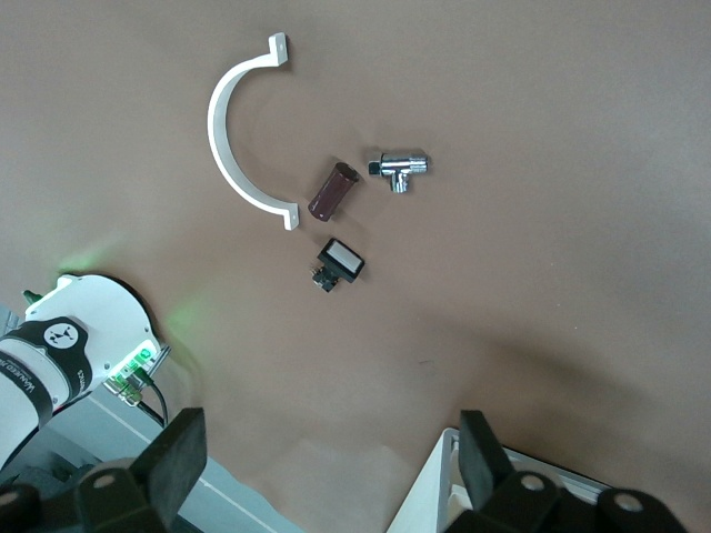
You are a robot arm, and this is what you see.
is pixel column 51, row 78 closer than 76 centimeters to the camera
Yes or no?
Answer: yes
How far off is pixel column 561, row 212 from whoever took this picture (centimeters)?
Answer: 42.3
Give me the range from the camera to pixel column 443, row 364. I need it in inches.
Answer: 21.8
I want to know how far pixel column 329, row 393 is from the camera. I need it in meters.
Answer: 0.639
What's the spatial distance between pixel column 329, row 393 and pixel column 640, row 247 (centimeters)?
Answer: 43.9
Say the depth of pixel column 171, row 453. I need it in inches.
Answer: 4.9
